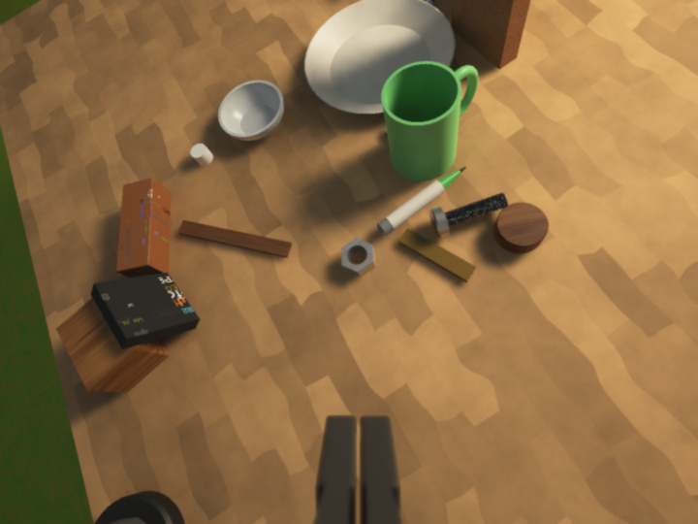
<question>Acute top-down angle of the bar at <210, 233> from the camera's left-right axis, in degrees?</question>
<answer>16°</answer>
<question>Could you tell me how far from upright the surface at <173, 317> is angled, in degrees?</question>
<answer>36°</answer>
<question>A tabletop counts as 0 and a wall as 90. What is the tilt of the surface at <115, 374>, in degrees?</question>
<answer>89°</answer>
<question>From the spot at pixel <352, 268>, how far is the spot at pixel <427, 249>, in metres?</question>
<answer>0.08 metres</answer>
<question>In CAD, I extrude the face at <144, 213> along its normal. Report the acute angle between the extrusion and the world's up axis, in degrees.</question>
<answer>1°</answer>
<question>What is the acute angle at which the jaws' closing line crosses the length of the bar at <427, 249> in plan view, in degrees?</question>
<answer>36°</answer>
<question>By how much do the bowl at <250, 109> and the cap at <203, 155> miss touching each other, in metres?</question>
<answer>0.03 metres</answer>
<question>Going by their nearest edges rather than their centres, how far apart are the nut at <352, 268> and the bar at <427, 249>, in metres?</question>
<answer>0.03 metres</answer>
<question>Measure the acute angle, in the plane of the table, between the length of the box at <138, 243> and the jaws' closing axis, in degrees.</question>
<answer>81°</answer>
